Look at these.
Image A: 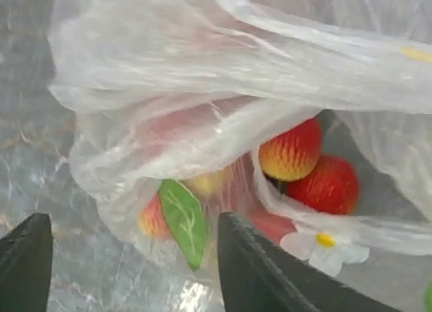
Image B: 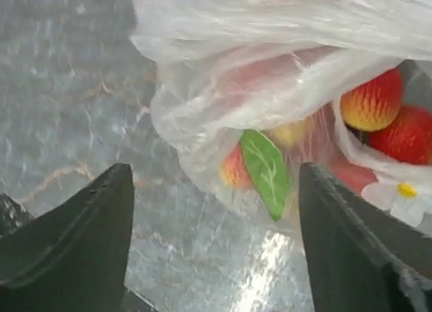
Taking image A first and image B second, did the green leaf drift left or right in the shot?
Right

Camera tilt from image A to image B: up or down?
Down

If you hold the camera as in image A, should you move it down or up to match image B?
Down

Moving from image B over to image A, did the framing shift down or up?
Up

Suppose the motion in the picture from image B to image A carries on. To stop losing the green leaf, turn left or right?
Left

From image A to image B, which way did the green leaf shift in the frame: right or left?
Right

